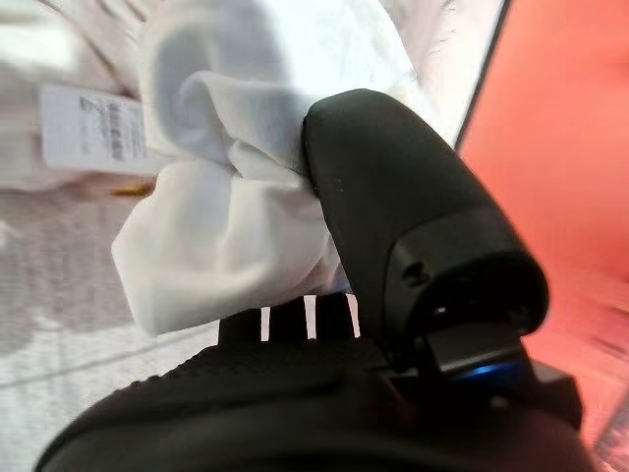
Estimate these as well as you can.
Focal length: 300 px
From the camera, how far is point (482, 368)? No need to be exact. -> About 2 inches.
